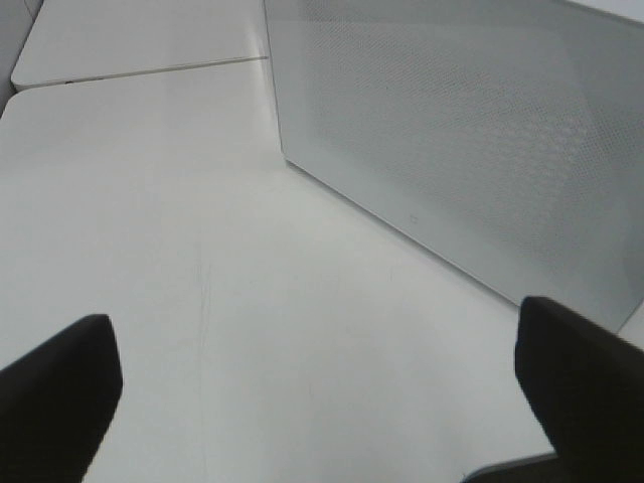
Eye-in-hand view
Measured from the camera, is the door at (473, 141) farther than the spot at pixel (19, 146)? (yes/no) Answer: No.
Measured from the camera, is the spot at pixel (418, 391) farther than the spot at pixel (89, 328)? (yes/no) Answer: Yes.
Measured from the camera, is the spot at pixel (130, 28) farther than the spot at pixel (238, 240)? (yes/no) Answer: Yes.
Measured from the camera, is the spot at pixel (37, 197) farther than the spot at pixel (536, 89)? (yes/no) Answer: Yes.
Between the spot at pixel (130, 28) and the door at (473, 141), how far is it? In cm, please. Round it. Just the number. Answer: 63
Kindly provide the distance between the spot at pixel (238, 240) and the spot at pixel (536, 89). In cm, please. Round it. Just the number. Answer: 30
